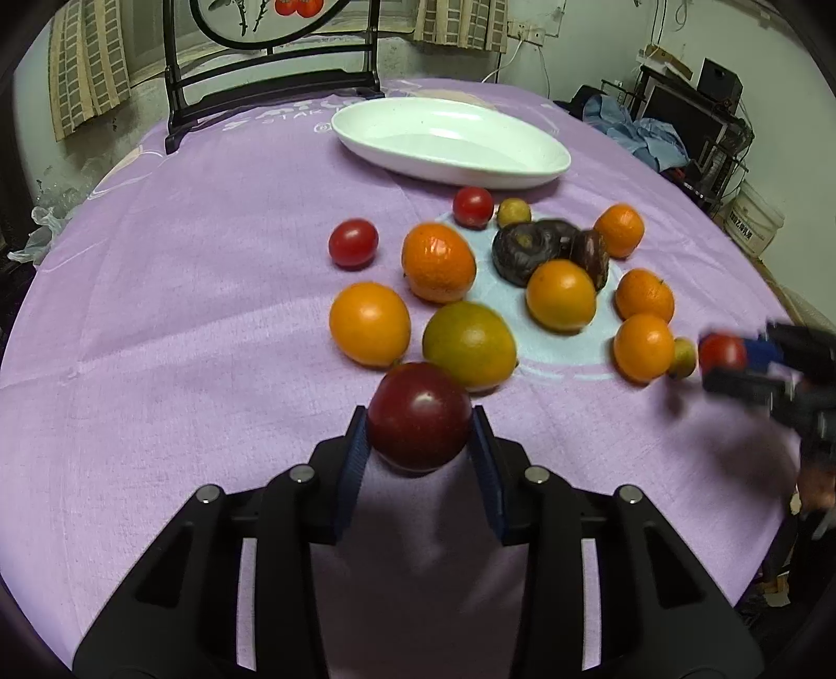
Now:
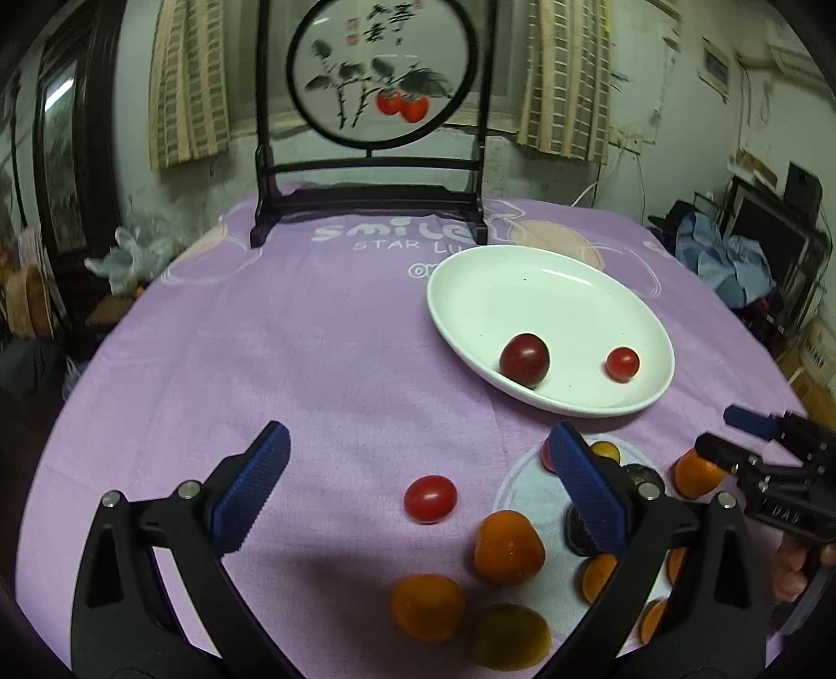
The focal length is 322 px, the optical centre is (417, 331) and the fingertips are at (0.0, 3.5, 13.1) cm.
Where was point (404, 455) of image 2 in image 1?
[325, 228]
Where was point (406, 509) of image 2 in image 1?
[331, 254]
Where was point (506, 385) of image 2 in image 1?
[409, 159]
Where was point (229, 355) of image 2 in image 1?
[159, 214]
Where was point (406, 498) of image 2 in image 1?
[330, 244]
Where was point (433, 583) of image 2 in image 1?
[373, 288]
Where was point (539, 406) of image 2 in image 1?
[444, 181]
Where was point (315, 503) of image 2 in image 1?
[247, 276]
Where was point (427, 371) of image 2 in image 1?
[339, 176]
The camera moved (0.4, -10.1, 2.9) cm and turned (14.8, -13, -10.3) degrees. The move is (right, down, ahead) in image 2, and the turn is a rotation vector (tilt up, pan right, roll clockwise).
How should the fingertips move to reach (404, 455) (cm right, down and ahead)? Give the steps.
In image 1: (325, 228)
Lens distortion: too large to triangulate
Depth by eye ≈ 19.7 cm
Right of the camera ≈ -0.8 cm
Down from the camera ≈ 8.0 cm
From the fingertips = (right, down, depth) - fingertips = (-0.8, 8.0, 19.7) - (0.0, 3.5, 13.1) = (-0.8, 4.5, 6.6) cm
Is that point where the fingertips would close? no
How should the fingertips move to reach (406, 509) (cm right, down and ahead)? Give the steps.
In image 1: (331, 254)
Lens distortion: too large to triangulate
Depth by eye ≈ 15.6 cm
Right of the camera ≈ -0.6 cm
Down from the camera ≈ 9.7 cm
From the fingertips = (right, down, depth) - fingertips = (-0.6, 9.7, 15.6) - (0.0, 3.5, 13.1) = (-0.6, 6.2, 2.5) cm
Is that point where the fingertips would close? no
